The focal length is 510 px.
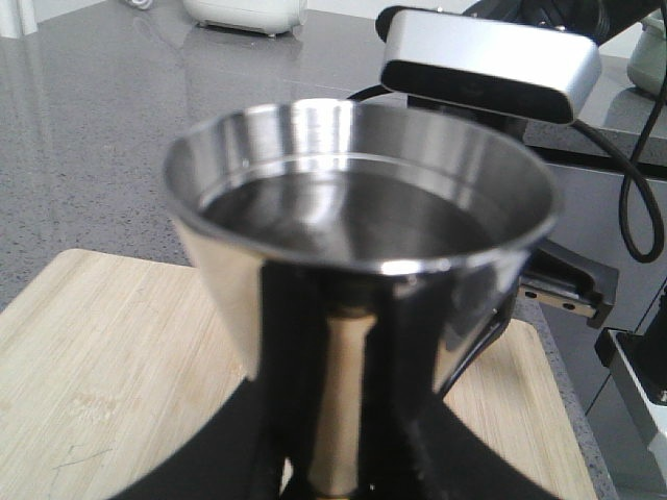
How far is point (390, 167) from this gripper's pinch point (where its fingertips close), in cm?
4.9

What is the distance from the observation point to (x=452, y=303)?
60 mm

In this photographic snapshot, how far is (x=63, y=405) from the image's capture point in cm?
21.3

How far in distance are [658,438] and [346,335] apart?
44.7 cm

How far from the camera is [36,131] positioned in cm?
45.2

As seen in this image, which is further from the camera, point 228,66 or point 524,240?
point 228,66

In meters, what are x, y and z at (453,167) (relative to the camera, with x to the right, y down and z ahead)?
(0.026, -0.013, 0.112)

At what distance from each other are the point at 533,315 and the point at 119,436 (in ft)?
0.830

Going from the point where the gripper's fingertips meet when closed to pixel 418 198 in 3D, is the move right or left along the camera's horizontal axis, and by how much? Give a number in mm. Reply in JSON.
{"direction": "right", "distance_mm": 20}

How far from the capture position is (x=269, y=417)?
0.255 ft

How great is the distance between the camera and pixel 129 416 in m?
0.214

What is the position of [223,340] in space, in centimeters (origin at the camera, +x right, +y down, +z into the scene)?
(-5.5, 5.5, 25.7)

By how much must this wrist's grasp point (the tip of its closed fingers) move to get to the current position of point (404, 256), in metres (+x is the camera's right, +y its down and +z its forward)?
(0.017, -0.027, 0.002)

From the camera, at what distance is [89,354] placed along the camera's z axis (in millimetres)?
237

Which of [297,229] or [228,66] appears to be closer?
[297,229]

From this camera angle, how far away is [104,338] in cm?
24.7

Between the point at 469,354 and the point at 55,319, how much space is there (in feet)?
0.641

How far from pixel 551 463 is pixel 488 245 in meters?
0.165

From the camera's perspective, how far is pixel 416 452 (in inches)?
2.70

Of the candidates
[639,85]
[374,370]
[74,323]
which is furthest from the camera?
[639,85]

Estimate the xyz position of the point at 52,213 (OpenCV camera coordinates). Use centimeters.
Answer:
(-19.2, -1.1, 35.4)

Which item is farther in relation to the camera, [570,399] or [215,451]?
[570,399]

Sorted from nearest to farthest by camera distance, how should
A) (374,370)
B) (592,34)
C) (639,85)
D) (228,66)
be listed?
(374,370), (592,34), (228,66), (639,85)

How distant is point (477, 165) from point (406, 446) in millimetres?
60

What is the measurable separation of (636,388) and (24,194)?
503mm

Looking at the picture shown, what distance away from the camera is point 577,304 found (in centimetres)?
21.3

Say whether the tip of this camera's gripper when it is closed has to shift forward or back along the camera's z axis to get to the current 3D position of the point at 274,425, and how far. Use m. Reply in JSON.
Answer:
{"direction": "back", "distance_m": 0.040}
